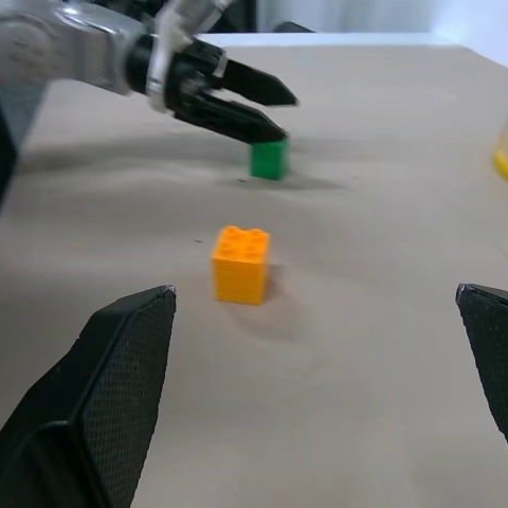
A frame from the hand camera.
Operator: How wide is the yellow-orange cube where the fingers would close on it (meters)? Number only.
Robot: 0.032
Operator: Longest visible extent of the yellow-orange cube (meters)? Number only.
Robot: 0.046
